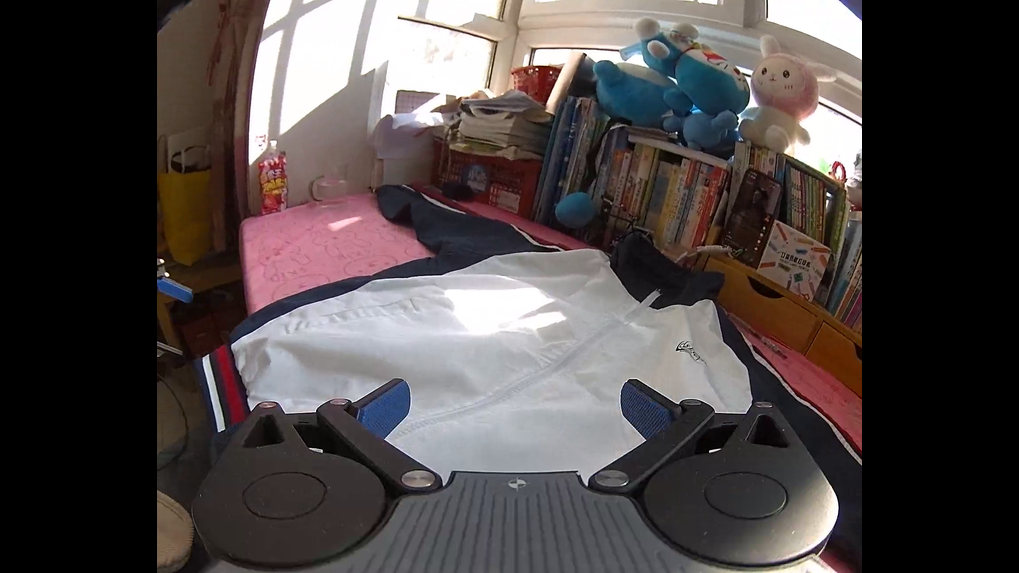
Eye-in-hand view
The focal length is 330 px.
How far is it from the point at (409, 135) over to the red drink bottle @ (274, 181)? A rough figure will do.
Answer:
Best guess: 384 mm.
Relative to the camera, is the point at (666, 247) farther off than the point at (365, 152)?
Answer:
No
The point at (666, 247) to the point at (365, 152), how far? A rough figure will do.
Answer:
roughly 722 mm
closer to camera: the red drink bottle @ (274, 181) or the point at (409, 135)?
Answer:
Should be the red drink bottle @ (274, 181).
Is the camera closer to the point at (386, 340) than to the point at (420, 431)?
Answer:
No
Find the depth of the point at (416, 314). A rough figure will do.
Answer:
About 302 mm from the camera.
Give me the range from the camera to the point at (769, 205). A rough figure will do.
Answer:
The point at (769, 205) sits about 428 mm away.
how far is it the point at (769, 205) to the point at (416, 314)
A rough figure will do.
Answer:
Approximately 570 mm.
